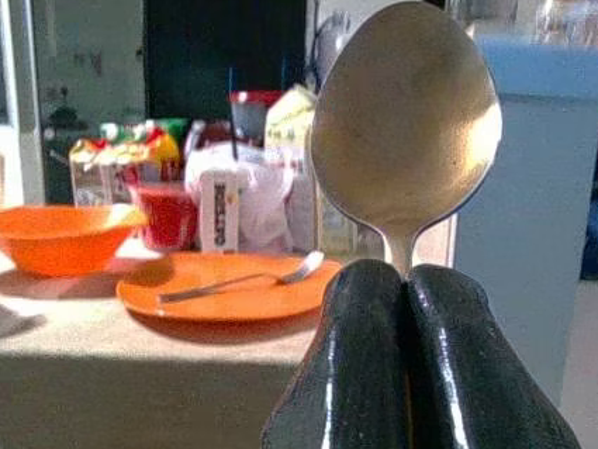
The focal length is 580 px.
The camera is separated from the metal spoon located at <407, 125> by thirteen centimetres.
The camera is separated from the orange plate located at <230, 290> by fifty-eight centimetres.
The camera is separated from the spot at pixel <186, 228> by seventy-six centimetres.
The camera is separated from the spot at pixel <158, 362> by forty-three centimetres.
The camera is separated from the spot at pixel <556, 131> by thirty-seven centimetres.
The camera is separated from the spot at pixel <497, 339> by seven centimetres.
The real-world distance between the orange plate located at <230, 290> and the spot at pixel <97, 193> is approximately thirty-seven centimetres.
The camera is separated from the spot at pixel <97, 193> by eighty-five centimetres.
